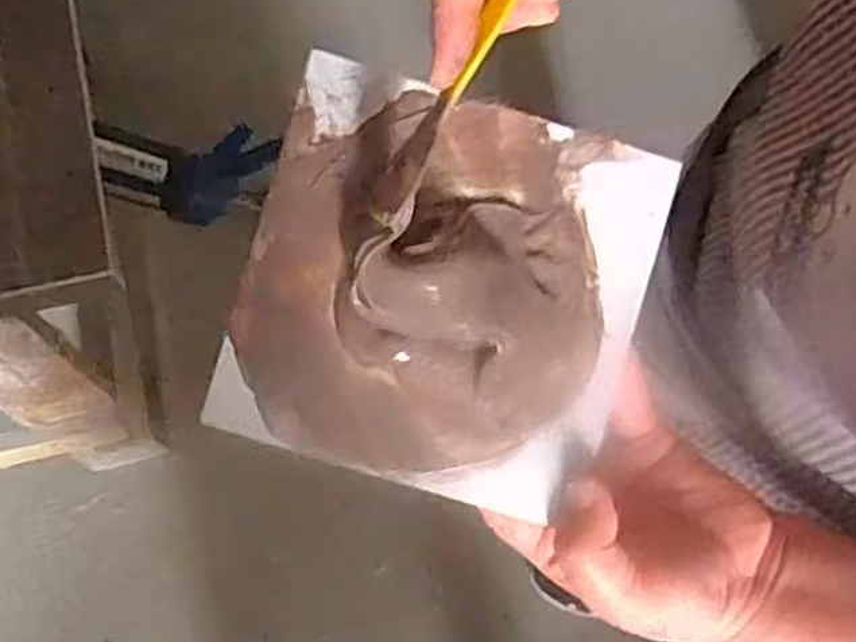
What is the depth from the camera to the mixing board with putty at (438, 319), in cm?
32.8
